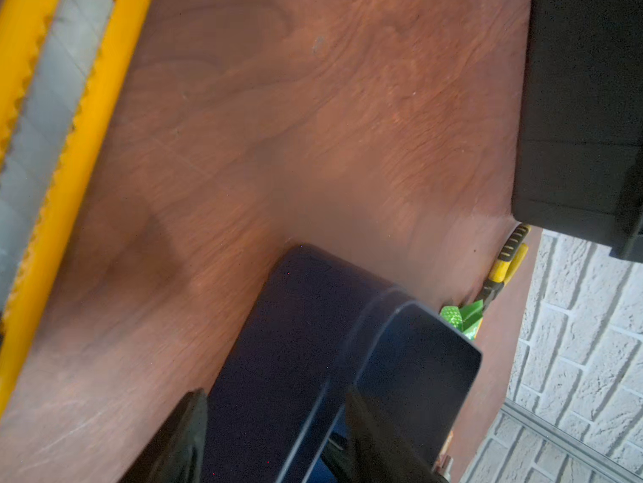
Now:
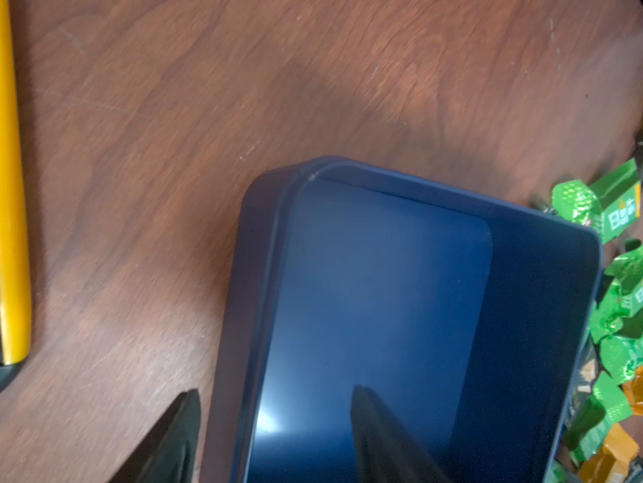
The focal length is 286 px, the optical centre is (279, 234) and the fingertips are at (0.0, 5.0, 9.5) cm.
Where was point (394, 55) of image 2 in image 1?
[401, 193]
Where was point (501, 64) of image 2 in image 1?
[448, 217]
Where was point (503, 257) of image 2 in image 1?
[427, 357]
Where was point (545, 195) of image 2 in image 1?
[438, 309]
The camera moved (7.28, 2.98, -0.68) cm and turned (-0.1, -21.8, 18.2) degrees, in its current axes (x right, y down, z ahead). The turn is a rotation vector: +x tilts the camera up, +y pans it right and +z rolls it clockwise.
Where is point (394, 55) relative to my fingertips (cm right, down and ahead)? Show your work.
Same point in image 1: (401, 193)
Lens distortion: small
Without the rotation = (401, 193) rotated by (0.1, 21.8, -18.2) degrees = (534, 114)
Shift in x = 534 - 394 = 140 px
Pixels from centre = 534 - 279 = 255 px
Depth = (focal length * move right - pixels from centre * move ahead) / shift = (286 * 7.28 - 255 * (-0.68)) / 140 = (2082.08 - (-173.4)) / 140 = 2255.48 / 140 = 16.1 cm
Right of the camera ~ 6.5 cm
Down from the camera ~ -9.4 cm
From the fingertips = (right, down, depth) - fingertips = (6.5, -9.4, 16.1) - (0.0, 5.0, 9.5) = (6.5, -14.4, 6.6) cm
Is that point where the fingertips would close? no
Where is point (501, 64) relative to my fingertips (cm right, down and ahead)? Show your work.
Same point in image 1: (448, 217)
Lens distortion: small
Without the rotation = (448, 217) rotated by (0.1, 21.8, -18.2) degrees = (625, 115)
Shift in x = 625 - 501 = 124 px
Pixels from centre = 625 - 279 = 346 px
Depth = (focal length * move right - pixels from centre * move ahead) / shift = (286 * 7.28 - 346 * (-0.68)) / 124 = (2082.08 - (-235.28)) / 124 = 2317.36 / 124 = 18.7 cm
Right of the camera ~ 14.6 cm
Down from the camera ~ -10.4 cm
From the fingertips = (right, down, depth) - fingertips = (14.6, -10.4, 18.7) - (0.0, 5.0, 9.5) = (14.6, -15.4, 9.2) cm
Is that point where the fingertips would close? no
